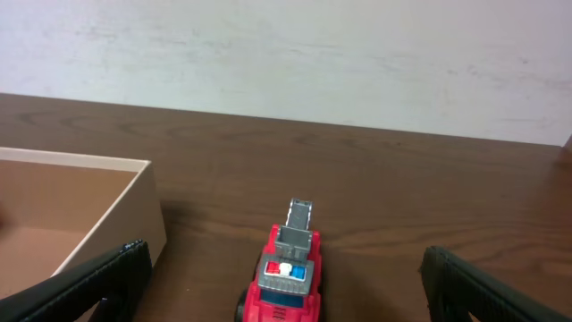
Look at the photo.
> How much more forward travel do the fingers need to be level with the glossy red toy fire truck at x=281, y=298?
~3.1 in
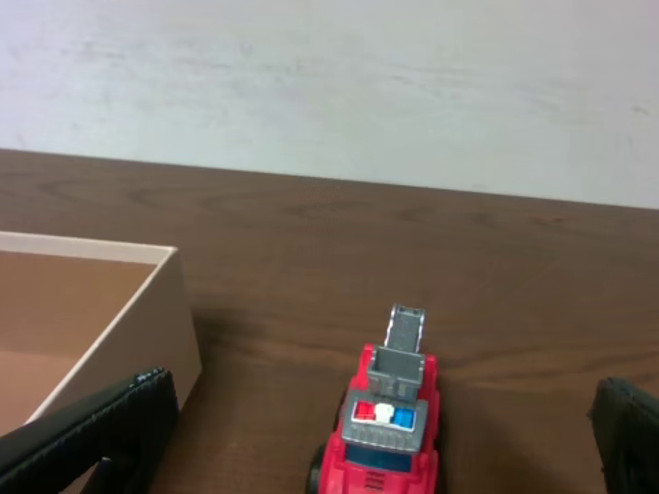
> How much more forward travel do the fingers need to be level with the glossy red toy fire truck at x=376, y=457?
~3.1 in
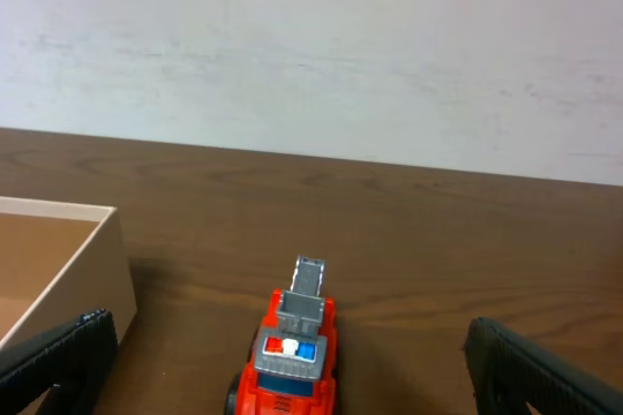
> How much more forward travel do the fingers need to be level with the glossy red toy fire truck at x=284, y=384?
~3.1 in
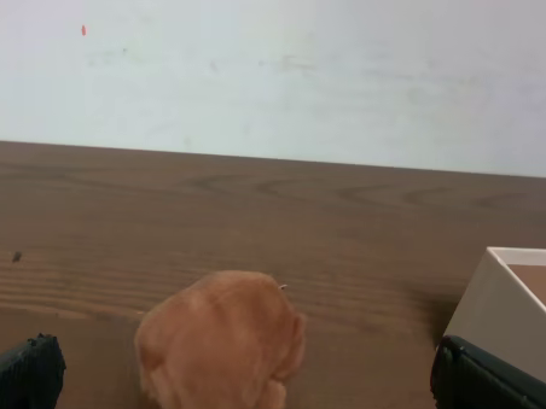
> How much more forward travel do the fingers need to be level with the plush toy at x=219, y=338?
~3.6 in
